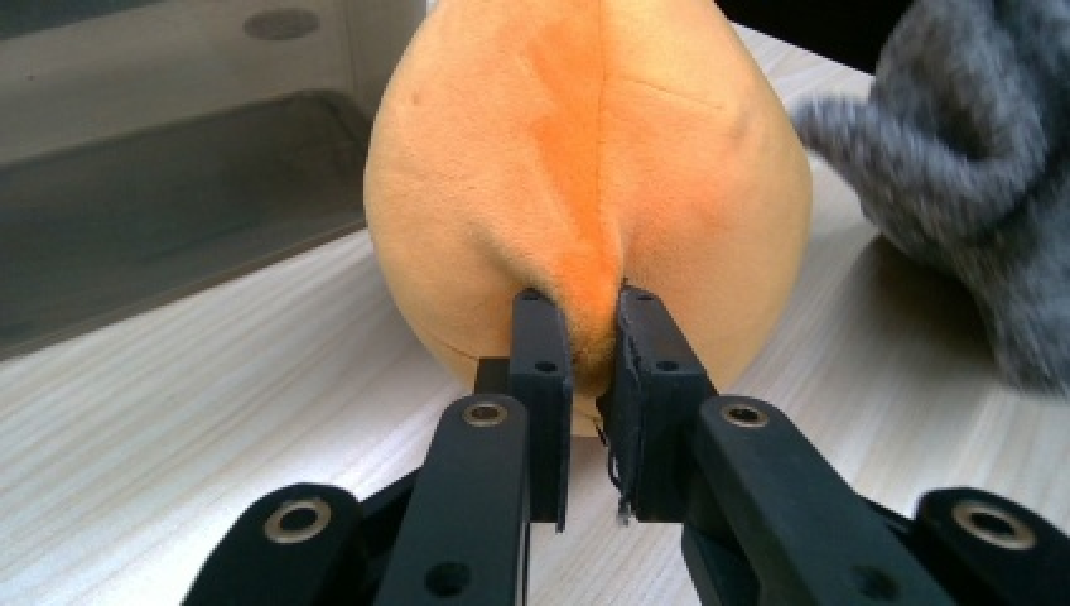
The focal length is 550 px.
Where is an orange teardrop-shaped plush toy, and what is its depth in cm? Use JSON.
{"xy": [589, 165], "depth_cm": 11.2}
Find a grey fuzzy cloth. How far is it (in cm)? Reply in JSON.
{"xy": [998, 193], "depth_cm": 16.5}
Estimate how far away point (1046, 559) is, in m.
0.05
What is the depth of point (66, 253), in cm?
21.9
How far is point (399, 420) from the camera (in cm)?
18.5
